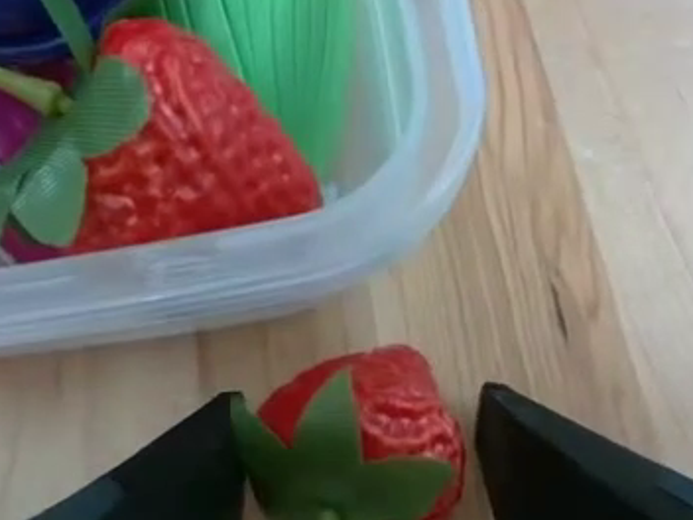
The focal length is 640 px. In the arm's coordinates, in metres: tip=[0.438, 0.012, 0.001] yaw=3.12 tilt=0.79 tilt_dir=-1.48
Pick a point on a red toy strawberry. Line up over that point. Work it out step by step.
Red toy strawberry: at (353, 438)
Going straight down, the gripper lands at: (359, 418)
Gap right in the image ≈ -0.001 m
Gap up in the image ≈ -0.008 m
Image right, in the arm's axes = (cos(yaw), sin(yaw)) = (cos(3.12), sin(3.12)) = (-1.000, 0.022)
Image up, in the arm's axes = (-sin(yaw), cos(yaw)) = (-0.022, -1.000)
Move = gap right × image right + gap up × image up = -0.001 × (-1.000, 0.022) + (-0.008) × (-0.022, -1.000) = (0.001, 0.008) m
New position = tip + move = (0.438, 0.012) + (0.001, 0.008) = (0.439, 0.020) m
Length of the move = √(0.001² + 0.008²) = 0.008 m
Lined up to begin with (within 0.02 m)? 0.008 < 0.02, so yes
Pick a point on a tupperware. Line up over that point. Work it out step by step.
Tupperware: at (251, 272)
Going straight down, the gripper lands at: (359, 418)
Gap right in the image ≈ -0.010 m
Gap up in the image ≈ 0.004 m
Image right, in the arm's axes = (cos(yaw), sin(yaw)) = (cos(3.12), sin(3.12)) = (-1.000, 0.022)
Image up, in the arm's axes = (-sin(yaw), cos(yaw)) = (-0.022, -1.000)
Move = gap right × image right + gap up × image up = -0.010 × (-1.000, 0.022) + 0.004 × (-0.022, -1.000) = (0.010, -0.004) m
New position = tip + move = (0.438, 0.012) + (0.010, -0.004) = (0.448, 0.008) m
Length of the move = √(0.010² + (-0.004)²) = 0.011 m
Lined up to begin with (within 0.02 m)? 0.011 < 0.02, so yes
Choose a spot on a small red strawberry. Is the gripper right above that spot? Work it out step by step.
Small red strawberry: at (207, 172)
Going straight down, the gripper lands at: (359, 418)
Gap right in the image ≈ -0.015 m
Gap up in the image ≈ 0.016 m
Image right, in the arm's axes = (cos(yaw), sin(yaw)) = (cos(3.12), sin(3.12)) = (-1.000, 0.022)
Image up, in the arm's axes = (-sin(yaw), cos(yaw)) = (-0.022, -1.000)
Move = gap right × image right + gap up × image up = -0.015 × (-1.000, 0.022) + 0.016 × (-0.022, -1.000) = (0.015, -0.016) m
New position = tip + move = (0.438, 0.012) + (0.015, -0.016) = (0.453, -0.004) m
Length of the move = √(0.015² + (-0.016)²) = 0.022 m
Lined up (within 0.02 m)? 0.022 ≥ 0.02, so no
